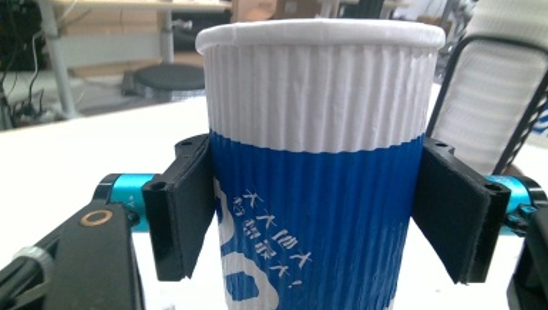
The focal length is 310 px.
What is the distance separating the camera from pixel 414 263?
0.191m

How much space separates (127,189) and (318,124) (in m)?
0.053

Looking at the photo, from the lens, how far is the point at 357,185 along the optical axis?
0.070 meters

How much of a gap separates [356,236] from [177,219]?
0.043m

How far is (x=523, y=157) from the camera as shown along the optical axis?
0.354 meters

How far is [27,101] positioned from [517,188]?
206.6 centimetres

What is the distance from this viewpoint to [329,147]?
2.59 inches

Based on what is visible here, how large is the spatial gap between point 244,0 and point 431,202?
112.77 inches

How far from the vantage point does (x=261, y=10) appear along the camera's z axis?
254.8cm

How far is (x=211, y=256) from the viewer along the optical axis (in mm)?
179

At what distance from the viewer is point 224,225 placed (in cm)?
9.1

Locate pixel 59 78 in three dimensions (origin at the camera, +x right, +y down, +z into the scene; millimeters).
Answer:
(-985, -350, 1422)

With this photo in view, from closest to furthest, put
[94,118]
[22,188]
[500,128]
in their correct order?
1. [22,188]
2. [500,128]
3. [94,118]

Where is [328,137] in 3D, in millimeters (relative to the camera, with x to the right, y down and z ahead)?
(11, -4, 65)

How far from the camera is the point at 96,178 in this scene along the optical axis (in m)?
0.229

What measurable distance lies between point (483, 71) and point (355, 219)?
240mm

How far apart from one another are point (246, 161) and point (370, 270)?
1.69 inches

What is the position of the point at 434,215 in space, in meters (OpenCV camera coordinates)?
(0.044, 0.017, 0.084)

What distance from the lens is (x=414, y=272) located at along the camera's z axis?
18.5 cm

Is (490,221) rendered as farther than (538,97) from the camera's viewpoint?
No

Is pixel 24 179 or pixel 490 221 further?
pixel 24 179

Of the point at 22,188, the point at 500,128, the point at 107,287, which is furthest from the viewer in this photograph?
the point at 500,128

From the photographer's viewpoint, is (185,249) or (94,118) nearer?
(185,249)
